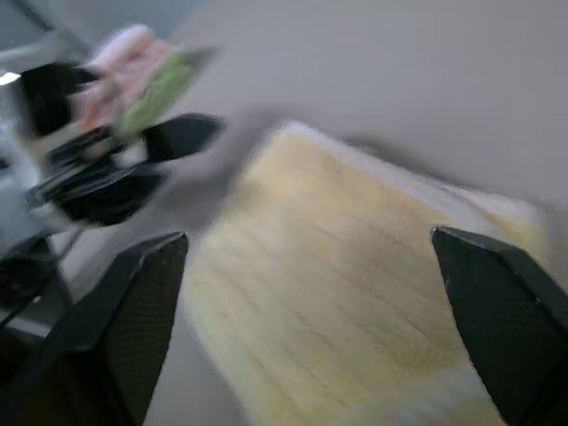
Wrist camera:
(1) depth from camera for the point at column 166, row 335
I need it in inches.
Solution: 3.2 in, roughly.
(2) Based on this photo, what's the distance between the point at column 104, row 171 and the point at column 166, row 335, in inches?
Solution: Roughly 6.8 in in a straight line.
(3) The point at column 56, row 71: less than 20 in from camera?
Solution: Yes.
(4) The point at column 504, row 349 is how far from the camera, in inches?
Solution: About 2.7 in from the camera.
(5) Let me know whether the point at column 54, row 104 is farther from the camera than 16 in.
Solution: No.
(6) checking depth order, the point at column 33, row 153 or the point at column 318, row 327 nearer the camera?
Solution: The point at column 318, row 327 is nearer the lens.
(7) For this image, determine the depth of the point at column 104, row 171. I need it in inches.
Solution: It's 8.7 in away.
